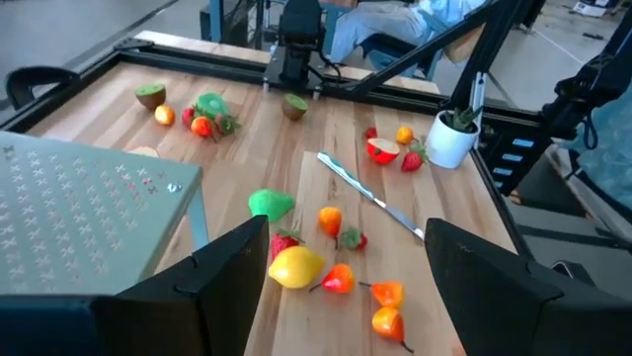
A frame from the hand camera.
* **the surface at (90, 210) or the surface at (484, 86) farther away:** The surface at (484, 86).
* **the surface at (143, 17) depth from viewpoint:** 3159 mm.
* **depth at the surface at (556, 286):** 62 mm.
